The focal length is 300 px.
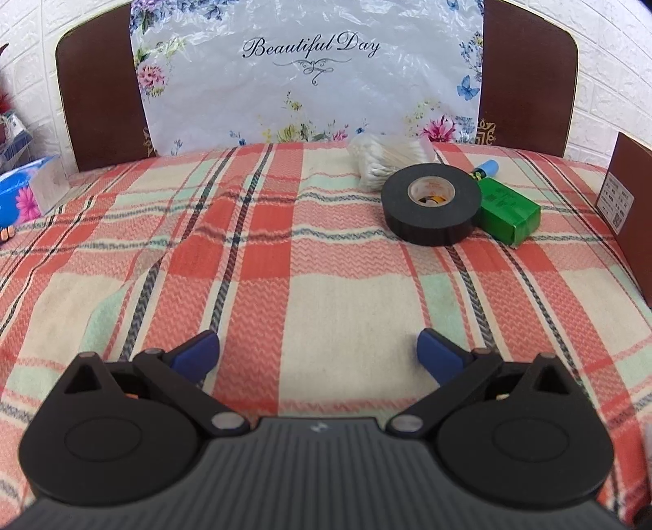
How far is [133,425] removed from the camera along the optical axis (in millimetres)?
53

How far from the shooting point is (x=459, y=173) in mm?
200

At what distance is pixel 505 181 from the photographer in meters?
0.266

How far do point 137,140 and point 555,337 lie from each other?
0.487m

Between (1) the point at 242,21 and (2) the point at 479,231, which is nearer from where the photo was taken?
(2) the point at 479,231

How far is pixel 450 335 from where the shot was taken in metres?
0.136

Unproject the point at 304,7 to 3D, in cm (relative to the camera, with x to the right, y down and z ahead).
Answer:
(-1.4, -29.1, 25.5)

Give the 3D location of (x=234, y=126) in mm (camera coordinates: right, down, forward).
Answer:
(-105, -174, 348)

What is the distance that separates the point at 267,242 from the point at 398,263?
0.273 feet

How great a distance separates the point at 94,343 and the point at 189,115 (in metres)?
0.310

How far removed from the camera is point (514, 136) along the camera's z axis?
35.2 cm

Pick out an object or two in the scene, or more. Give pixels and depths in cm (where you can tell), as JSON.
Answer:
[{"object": "blue tissue pack", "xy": [24, 192]}, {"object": "floral plastic bag", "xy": [306, 72], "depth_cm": 30.8}, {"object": "green box", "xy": [509, 212], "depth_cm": 19.1}, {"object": "blue-capped tube", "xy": [485, 168], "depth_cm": 25.2}, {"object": "black tape roll", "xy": [430, 204], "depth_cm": 19.0}]

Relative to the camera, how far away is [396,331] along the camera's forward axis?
0.140m

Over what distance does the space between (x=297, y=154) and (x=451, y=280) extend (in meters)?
0.210

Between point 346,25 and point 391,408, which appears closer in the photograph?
point 391,408

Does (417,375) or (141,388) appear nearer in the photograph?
(141,388)

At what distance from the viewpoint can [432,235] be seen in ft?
0.595

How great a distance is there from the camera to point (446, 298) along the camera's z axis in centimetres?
15.4
